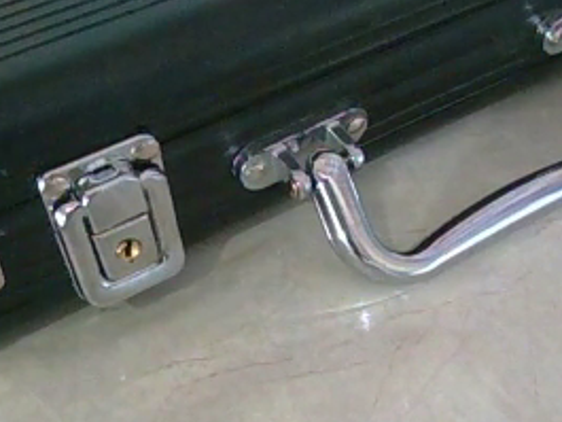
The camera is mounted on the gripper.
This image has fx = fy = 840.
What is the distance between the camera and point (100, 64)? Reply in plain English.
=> Roughly 175 mm from the viewpoint.
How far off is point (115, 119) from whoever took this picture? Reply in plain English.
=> Its depth is about 174 mm.
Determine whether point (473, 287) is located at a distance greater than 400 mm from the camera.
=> no
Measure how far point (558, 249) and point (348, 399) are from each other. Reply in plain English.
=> The distance is about 71 mm.
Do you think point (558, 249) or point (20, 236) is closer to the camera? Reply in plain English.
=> point (20, 236)
